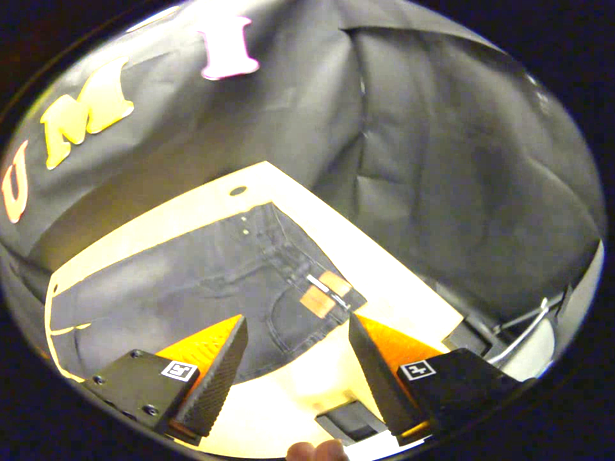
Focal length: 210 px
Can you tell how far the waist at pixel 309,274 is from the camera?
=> 275 mm
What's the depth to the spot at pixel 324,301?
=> 241 mm
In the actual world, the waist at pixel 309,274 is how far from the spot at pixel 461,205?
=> 683 mm
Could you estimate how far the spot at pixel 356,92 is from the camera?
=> 593 mm
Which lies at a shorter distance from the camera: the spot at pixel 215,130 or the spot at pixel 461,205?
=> the spot at pixel 215,130
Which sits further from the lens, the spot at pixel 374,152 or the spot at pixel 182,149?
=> the spot at pixel 374,152
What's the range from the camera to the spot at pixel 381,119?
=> 626 mm
